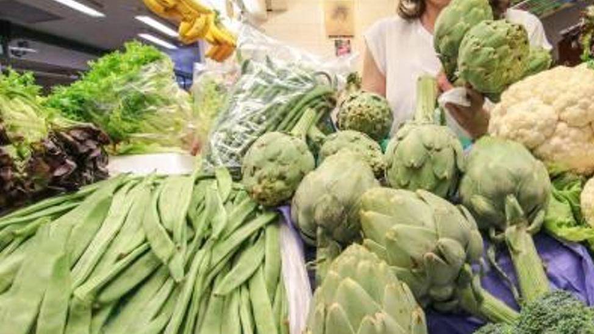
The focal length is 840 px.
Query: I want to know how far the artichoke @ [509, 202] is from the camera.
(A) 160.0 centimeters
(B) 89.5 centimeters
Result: B
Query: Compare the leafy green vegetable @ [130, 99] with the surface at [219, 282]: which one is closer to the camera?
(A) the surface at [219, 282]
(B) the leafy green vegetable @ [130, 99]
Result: A
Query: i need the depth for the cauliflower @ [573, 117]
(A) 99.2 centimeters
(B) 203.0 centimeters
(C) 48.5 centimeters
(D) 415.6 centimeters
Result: A
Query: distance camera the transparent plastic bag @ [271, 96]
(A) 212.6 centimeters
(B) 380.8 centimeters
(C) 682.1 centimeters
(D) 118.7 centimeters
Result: D
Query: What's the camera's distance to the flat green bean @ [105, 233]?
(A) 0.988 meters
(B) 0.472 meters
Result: A
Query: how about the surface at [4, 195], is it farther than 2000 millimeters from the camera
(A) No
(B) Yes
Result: A
